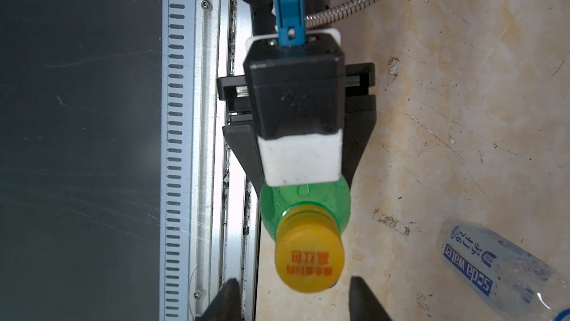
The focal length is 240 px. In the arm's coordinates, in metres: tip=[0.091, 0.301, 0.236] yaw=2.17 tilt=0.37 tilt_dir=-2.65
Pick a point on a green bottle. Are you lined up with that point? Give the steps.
Green bottle: at (305, 212)
Where the gripper would land: (296, 288)
Error right in the picture ~ 0.004 m
Error up in the picture ~ 0.027 m
Picture right, in the arm's axes = (cos(yaw), sin(yaw)) = (cos(2.17), sin(2.17)) = (-0.564, 0.826)
Picture up, in the arm's axes = (-sin(yaw), cos(yaw)) = (-0.826, -0.564)
Move = error right * picture right + error up * picture up = 0.004 * (-0.564, 0.826) + 0.027 * (-0.826, -0.564) = (-0.025, -0.012) m
Goal = tip + move = (0.091, 0.301) + (-0.025, -0.012) = (0.066, 0.289) m
Distance to move = sqrt((-0.025)**2 + (-0.012)**2) = 0.028 m
Lined up (within 0.02 m)? 0.028 >= 0.02, so no
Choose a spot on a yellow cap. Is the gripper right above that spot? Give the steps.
Yellow cap: at (310, 256)
Where the gripper would land: (296, 288)
Error right in the picture ~ 0.005 m
Error up in the picture ~ 0.013 m
Picture right, in the arm's axes = (cos(yaw), sin(yaw)) = (cos(2.17), sin(2.17)) = (-0.564, 0.826)
Picture up, in the arm's axes = (-sin(yaw), cos(yaw)) = (-0.826, -0.564)
Move = error right * picture right + error up * picture up = 0.005 * (-0.564, 0.826) + 0.013 * (-0.826, -0.564) = (-0.014, -0.003) m
Goal = tip + move = (0.091, 0.301) + (-0.014, -0.003) = (0.077, 0.298) m
Distance to move = sqrt((-0.014)**2 + (-0.003)**2) = 0.014 m
Lined up (within 0.02 m)? 0.014 < 0.02, so yes
